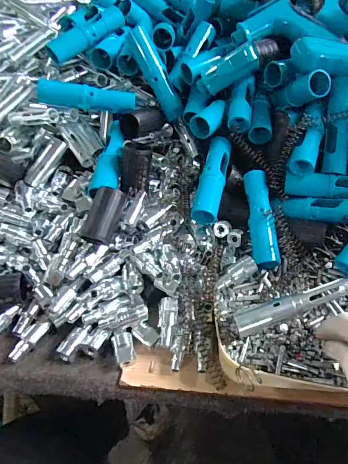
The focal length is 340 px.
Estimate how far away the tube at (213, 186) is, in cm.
42.1
